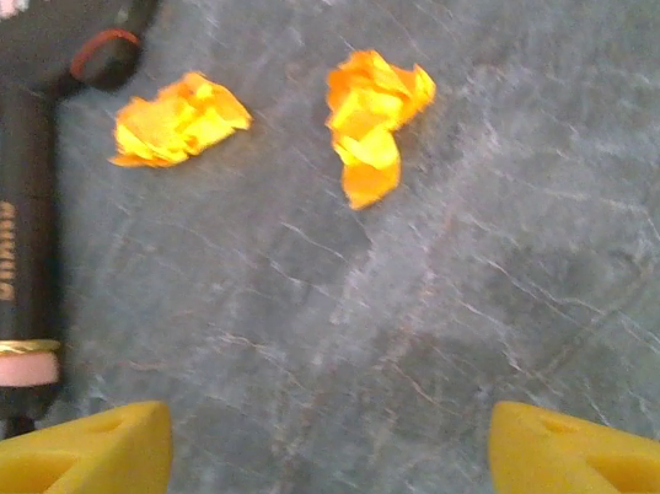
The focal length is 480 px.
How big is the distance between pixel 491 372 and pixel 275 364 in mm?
73

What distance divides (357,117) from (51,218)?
0.150 meters

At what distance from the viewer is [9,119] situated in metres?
0.210

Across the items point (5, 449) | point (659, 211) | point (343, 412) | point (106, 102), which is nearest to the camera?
point (5, 449)

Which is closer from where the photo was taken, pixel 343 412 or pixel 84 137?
pixel 343 412

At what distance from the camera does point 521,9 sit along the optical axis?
0.147 m

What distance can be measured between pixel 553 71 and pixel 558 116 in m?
0.014

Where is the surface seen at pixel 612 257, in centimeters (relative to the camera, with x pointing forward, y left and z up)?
(13.3, -7.9, -0.3)

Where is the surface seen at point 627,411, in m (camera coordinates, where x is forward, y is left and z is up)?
(0.129, -0.081, -0.044)

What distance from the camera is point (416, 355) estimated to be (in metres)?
0.152

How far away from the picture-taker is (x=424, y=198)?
15.5cm

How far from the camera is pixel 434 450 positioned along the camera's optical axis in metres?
0.148

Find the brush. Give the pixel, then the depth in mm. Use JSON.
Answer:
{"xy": [17, 224], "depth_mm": 199}

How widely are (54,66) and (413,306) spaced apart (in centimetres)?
18.2

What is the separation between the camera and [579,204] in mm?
137

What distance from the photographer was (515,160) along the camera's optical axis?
145 millimetres

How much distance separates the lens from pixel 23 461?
0.068 metres

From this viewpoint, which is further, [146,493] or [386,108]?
[386,108]
